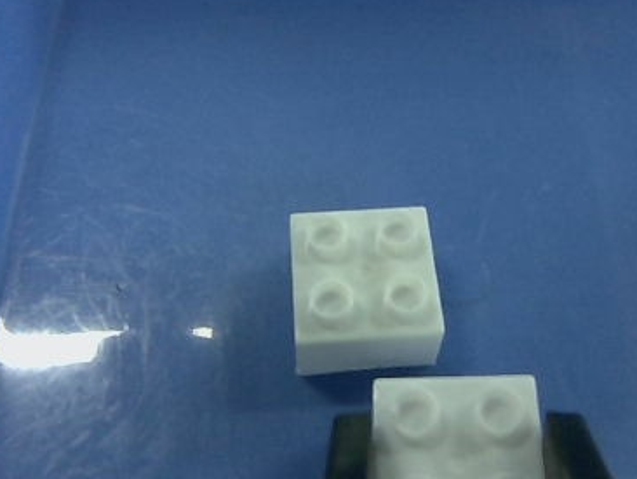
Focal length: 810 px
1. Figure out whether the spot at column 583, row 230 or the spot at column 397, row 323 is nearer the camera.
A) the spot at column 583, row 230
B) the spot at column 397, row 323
B
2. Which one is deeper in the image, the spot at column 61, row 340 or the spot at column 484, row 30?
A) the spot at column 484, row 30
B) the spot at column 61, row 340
A
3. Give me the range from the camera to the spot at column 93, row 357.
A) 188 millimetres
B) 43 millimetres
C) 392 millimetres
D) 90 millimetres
A
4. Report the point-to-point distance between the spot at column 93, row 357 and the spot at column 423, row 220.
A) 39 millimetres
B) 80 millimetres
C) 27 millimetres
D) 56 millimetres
B
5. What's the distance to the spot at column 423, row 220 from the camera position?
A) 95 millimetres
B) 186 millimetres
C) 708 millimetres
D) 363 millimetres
B
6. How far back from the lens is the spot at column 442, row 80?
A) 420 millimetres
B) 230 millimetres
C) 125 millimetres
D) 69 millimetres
B
